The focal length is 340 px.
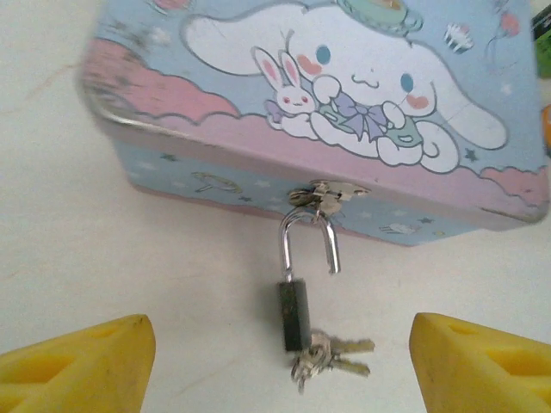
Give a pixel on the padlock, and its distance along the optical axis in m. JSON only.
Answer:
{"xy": [293, 314], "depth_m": 0.138}

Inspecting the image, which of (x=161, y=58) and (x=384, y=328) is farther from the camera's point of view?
(x=384, y=328)

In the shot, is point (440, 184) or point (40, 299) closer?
point (440, 184)

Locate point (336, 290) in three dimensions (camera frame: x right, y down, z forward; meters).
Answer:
(0.031, 0.045, 0.178)

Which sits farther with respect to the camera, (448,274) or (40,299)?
(448,274)

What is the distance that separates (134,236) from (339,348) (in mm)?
115

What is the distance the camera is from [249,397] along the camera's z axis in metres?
0.153

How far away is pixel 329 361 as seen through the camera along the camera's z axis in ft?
0.545

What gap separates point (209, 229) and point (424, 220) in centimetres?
10.0

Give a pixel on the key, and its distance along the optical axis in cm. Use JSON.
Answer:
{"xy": [350, 347], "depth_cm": 17.1}

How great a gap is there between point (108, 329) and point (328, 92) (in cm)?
9.8

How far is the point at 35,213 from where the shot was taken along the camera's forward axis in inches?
5.92

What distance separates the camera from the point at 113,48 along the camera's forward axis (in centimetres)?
10.1

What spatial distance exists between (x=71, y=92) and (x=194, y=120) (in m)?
0.108

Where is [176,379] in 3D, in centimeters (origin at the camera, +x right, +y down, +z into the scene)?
(-4.4, 7.7, 14.8)

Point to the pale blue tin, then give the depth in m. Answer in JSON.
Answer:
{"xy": [344, 103], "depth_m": 0.118}

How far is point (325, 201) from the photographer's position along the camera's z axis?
13.2 centimetres

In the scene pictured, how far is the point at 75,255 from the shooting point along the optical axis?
150 mm

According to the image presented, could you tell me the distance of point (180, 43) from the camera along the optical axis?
4.21 inches

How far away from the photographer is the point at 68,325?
0.467 ft
